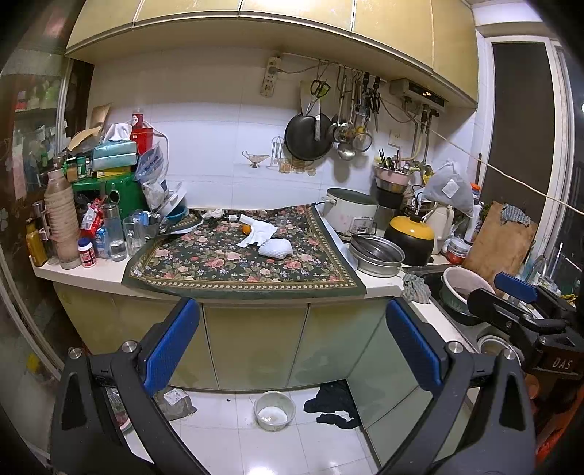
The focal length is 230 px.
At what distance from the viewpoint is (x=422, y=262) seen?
2.716ft

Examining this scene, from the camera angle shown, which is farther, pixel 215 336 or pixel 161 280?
pixel 215 336

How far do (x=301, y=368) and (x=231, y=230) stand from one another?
2.154 ft

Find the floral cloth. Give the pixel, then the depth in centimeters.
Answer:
(234, 269), 65.8 centimeters

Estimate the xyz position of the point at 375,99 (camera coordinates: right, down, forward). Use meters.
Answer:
(0.382, -0.619, 0.836)

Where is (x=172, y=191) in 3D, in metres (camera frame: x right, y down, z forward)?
(-0.514, -0.188, 0.849)

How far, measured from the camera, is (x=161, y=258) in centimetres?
63.4

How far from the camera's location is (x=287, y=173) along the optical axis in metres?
1.01

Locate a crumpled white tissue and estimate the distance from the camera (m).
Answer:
[260,234], 0.801 m

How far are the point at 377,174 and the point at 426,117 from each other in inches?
17.65

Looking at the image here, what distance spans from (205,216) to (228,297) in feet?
1.60

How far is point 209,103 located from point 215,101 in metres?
0.03

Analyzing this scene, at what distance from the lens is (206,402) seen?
80.5 cm

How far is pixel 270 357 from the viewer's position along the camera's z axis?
76.0 centimetres

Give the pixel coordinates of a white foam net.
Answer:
[276, 249]

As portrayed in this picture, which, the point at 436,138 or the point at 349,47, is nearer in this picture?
the point at 349,47

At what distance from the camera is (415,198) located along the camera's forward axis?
1048mm

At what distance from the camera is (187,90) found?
0.74 metres

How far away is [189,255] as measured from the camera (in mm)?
678

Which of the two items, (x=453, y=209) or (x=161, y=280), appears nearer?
(x=161, y=280)
